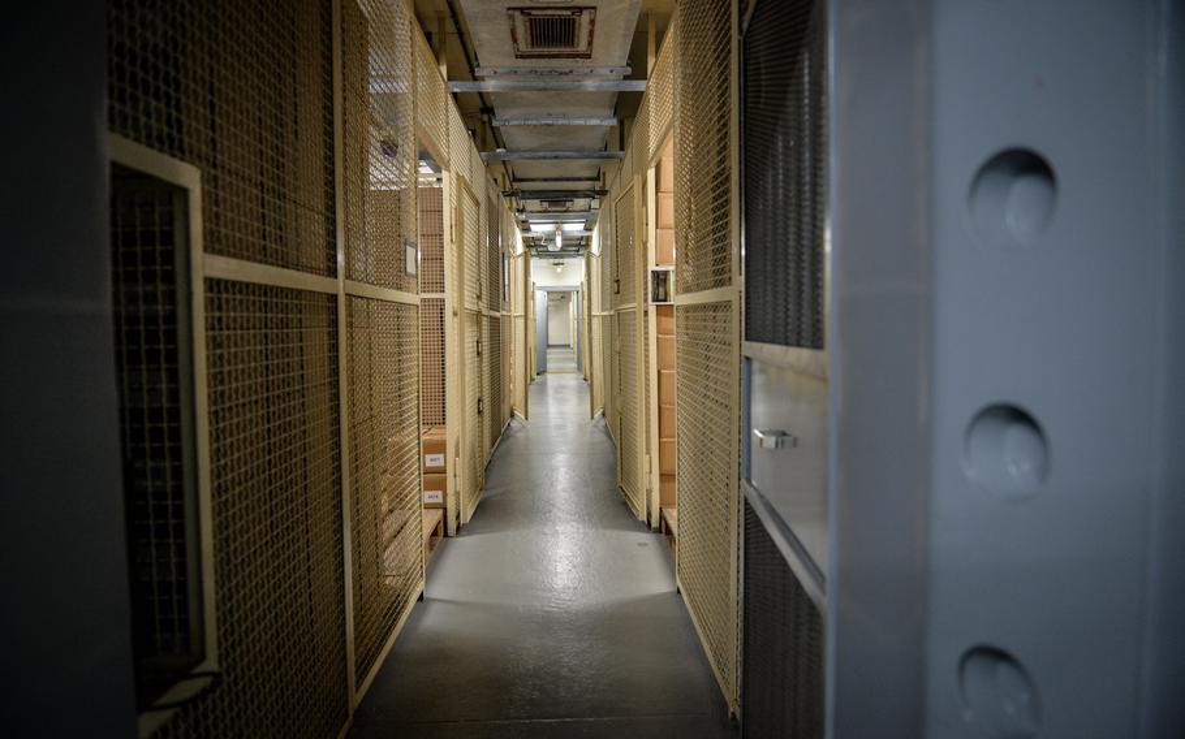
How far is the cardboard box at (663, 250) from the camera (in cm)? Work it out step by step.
Edge pixels: (665, 228), (665, 266)
True size ≈ 25.1 cm
Size in the image = 266 - 228 = 38 px
Focal length ≈ 710 px
Depth = focal length × true size / size in the image = 710 × 25.1 / 38 = 469.0 cm
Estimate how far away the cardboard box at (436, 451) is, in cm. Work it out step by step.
Edge pixels: (434, 426), (435, 472)
True size ≈ 29.3 cm
Size in the image = √((435 - 434)² + (472 - 426)²) = 46 px
Depth = focal length × true size / size in the image = 710 × 29.3 / 46 = 452.2 cm
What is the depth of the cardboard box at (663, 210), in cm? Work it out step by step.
Edge pixels: (664, 192), (664, 228)
True size ≈ 24.1 cm
Size in the image = 228 - 192 = 36 px
Depth = focal length × true size / size in the image = 710 × 24.1 / 36 = 475.3 cm
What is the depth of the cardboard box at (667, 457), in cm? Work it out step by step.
Edge pixels: (667, 438), (667, 475)
True size ≈ 24.7 cm
Size in the image = 475 - 438 = 37 px
Depth = focal length × true size / size in the image = 710 × 24.7 / 37 = 474.0 cm
